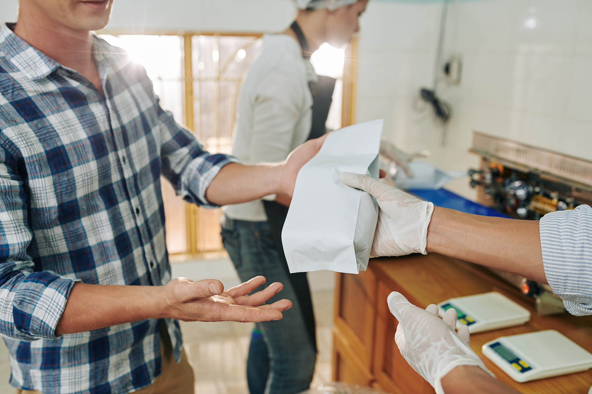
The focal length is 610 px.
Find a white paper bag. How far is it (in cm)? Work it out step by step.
Location: (334, 204)
Edges: (315, 269), (359, 124)
Apparent size = √((359 − 315)² + (269 − 124)²) = 152 px
Real size ≈ 23.4 cm
Depth = focal length × real size ÷ apparent size = 610 × 23.4 ÷ 152 = 93.9 cm
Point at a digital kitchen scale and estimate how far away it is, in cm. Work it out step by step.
Location: (485, 311)
Edges: (438, 308), (529, 315)
Apparent size = √((529 − 438)² + (315 − 308)²) = 91 px
Real size ≈ 18.4 cm
Depth = focal length × real size ÷ apparent size = 610 × 18.4 ÷ 91 = 123.3 cm
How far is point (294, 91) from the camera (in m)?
1.426
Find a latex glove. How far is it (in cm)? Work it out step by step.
Location: (432, 340)
Edges: (388, 298), (494, 377)
Apparent size = √((494 − 388)² + (377 − 298)²) = 132 px
Real size ≈ 18.9 cm
Depth = focal length × real size ÷ apparent size = 610 × 18.9 ÷ 132 = 87.3 cm
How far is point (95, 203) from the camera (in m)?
1.046
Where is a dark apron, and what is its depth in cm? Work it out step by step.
Location: (282, 210)
Edges: (298, 26), (315, 348)
Apparent size = √((315 − 298)² + (348 − 26)²) = 322 px
Real size ≈ 80.9 cm
Depth = focal length × real size ÷ apparent size = 610 × 80.9 ÷ 322 = 153.3 cm
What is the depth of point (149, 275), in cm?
114.8
